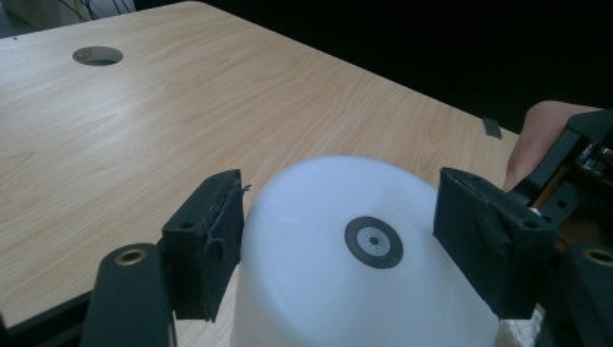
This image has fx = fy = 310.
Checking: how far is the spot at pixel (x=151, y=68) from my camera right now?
363 millimetres

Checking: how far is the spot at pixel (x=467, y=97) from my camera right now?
517 millimetres

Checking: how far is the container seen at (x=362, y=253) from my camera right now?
83 millimetres

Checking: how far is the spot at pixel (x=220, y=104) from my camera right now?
339 millimetres

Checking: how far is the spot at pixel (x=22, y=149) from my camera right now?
244 millimetres

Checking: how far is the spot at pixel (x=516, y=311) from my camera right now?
67 millimetres

